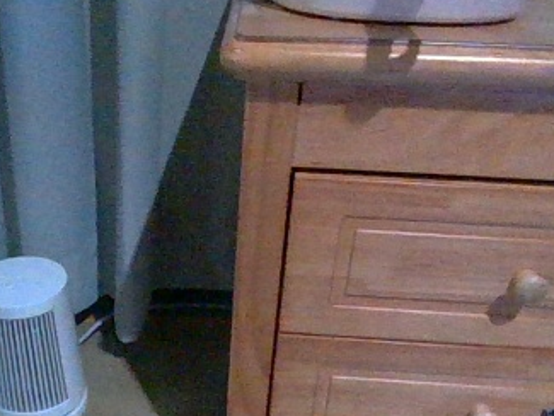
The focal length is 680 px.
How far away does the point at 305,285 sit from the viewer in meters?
0.536

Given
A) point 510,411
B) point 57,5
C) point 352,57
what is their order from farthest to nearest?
point 57,5
point 510,411
point 352,57

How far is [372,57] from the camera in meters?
0.445

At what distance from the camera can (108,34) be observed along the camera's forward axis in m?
0.779

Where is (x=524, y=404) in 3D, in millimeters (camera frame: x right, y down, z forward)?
(212, 170, 592)

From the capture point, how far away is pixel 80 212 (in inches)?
31.94

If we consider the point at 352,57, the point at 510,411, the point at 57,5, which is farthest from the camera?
the point at 57,5

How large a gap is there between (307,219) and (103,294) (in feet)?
1.601

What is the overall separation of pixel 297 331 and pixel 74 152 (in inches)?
15.20

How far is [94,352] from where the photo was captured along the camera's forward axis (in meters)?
0.916

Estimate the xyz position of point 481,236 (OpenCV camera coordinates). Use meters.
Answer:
(0.149, 0.022, 0.519)

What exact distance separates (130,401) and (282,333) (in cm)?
36.9

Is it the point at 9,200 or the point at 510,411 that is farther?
the point at 9,200

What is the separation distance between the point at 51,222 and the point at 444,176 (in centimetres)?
48.5

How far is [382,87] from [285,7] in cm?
12.9

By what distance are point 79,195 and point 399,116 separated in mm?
463

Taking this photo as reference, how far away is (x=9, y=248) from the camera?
2.768ft

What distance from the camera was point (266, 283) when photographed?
1.717ft

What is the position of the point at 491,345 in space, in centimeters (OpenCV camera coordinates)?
(17.3, 11.2, 56.2)

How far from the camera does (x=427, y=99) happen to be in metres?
0.469

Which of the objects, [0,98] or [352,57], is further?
[0,98]

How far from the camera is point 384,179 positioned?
498 mm

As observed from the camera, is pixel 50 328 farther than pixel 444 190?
Yes
